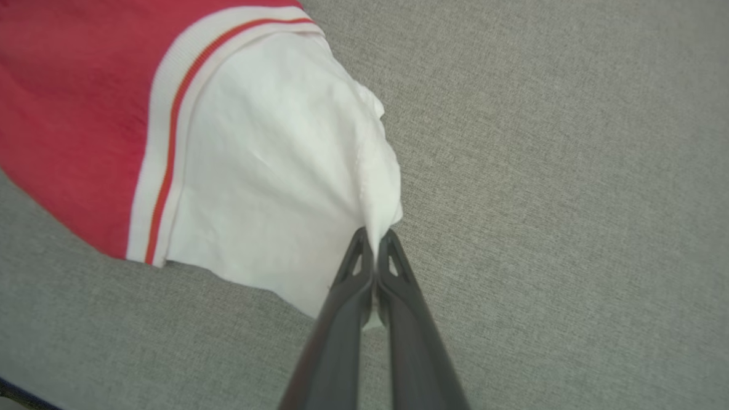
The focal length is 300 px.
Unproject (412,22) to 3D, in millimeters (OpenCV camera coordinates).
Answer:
(29, -108, 178)

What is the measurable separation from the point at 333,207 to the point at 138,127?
9.8cm

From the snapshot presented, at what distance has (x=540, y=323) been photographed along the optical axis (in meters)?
0.16

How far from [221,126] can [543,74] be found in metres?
0.18

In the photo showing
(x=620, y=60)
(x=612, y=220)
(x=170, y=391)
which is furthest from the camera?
(x=620, y=60)

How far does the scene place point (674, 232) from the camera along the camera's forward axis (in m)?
0.18

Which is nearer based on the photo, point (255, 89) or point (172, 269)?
point (255, 89)

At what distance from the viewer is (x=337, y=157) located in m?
0.11

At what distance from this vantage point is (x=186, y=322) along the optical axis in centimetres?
14.5

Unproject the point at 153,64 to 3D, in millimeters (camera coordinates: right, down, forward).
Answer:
(-89, -59, 124)

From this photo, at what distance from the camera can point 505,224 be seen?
0.16 meters

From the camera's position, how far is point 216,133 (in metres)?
0.12

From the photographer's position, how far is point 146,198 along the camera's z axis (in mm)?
134

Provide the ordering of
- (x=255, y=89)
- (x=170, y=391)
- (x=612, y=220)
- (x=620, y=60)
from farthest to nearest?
(x=620, y=60)
(x=612, y=220)
(x=170, y=391)
(x=255, y=89)

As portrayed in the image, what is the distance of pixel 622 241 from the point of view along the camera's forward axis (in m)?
0.17

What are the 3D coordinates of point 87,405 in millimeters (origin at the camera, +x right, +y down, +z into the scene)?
(-136, 99, 139)

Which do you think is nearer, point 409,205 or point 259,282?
point 259,282

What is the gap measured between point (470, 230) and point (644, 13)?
0.737ft

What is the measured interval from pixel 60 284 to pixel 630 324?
30.3 centimetres

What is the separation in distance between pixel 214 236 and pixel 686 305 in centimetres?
26.6

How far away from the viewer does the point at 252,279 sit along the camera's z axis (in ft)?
0.44
